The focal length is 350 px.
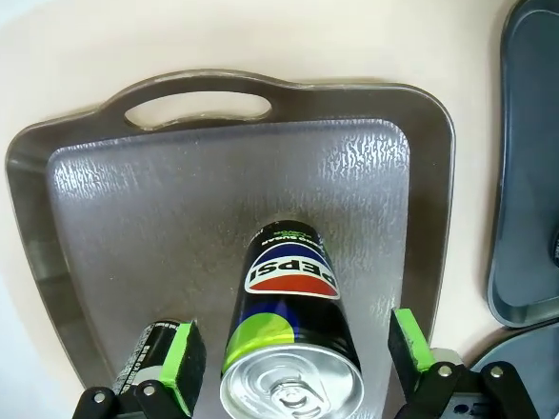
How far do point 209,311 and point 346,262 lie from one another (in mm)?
103

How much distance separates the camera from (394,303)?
233mm

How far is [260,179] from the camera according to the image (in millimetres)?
207

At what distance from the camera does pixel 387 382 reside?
0.850 ft

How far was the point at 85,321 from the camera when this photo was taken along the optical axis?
245 mm

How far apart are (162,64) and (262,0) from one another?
0.070 meters

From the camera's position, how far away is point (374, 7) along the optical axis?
175mm

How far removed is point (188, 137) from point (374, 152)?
11.2 cm

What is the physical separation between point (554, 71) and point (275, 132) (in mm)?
207

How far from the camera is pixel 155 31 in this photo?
181 millimetres

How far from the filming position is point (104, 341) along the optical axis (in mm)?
253

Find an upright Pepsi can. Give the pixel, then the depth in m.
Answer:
[290, 333], 0.109 m

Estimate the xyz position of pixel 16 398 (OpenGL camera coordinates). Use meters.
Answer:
(-0.352, -0.246, -0.309)

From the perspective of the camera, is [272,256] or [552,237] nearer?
[272,256]

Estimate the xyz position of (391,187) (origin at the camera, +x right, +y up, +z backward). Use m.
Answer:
(0.070, 0.014, -0.206)

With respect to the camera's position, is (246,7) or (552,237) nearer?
(246,7)

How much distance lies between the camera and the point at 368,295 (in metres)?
0.231

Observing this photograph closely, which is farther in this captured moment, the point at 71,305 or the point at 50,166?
the point at 71,305
